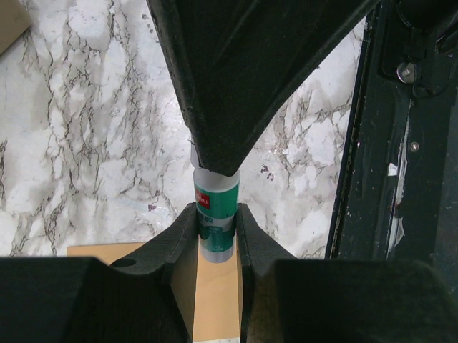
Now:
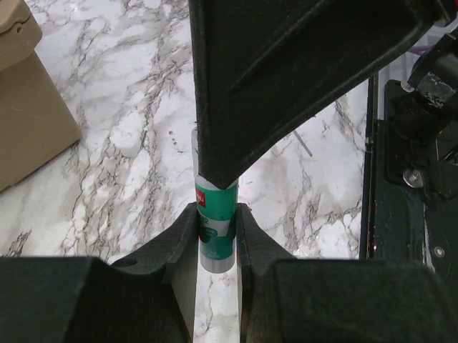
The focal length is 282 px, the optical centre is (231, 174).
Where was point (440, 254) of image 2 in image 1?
[415, 148]
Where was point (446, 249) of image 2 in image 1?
[421, 144]
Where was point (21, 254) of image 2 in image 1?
[5, 166]
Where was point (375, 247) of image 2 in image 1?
[358, 144]
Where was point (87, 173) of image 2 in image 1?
[53, 71]
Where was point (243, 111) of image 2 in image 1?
moved
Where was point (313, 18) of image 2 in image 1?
moved
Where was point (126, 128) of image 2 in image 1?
[87, 11]
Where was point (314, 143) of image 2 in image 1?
hidden
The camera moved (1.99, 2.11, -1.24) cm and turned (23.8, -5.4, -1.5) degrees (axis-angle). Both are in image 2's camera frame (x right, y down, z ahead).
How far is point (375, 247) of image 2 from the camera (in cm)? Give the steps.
Match in image 1: (358, 144)
Lens distortion: small
Corrected for the turn = (358, 144) rotated by (-23.8, 5.4, 1.5) degrees = (398, 270)
Shift in x = 398 - 375 = 23 px
Pixels from centre = 398 - 231 = 167 px
Depth = (focal length * move right - pixels from centre * move ahead) / shift = (282 * 1.99 - 167 * (-1.24)) / 23 = (561.18 - (-207.08)) / 23 = 768.26 / 23 = 33.4 cm
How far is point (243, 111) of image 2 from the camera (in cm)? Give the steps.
Match in image 1: it moved, so can't triangulate
Depth: about 9.2 cm
